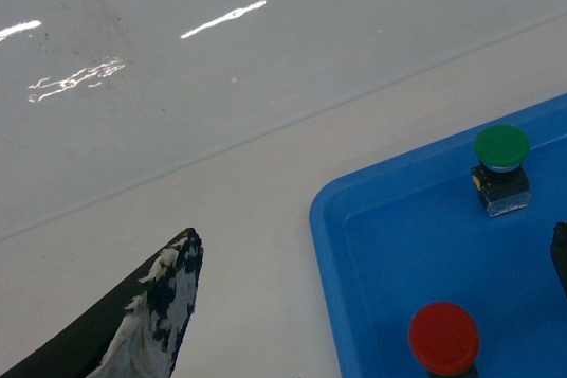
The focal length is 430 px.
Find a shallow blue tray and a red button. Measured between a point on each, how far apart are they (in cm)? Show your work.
Shallow blue tray: at (404, 235), depth ≈ 35.7 cm
Red button: at (442, 330), depth ≈ 23.0 cm
Offset in the image plane ≈ 2.5 cm
Depth offset = 35.7 − 23.0 = 12.7 cm
Distance = √(offset in the image plane² + depth offset²) = √(2.5² + 12.7²) = 12.9 cm
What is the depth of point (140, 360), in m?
0.074
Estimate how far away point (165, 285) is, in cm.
8.0
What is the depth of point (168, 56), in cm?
46.7
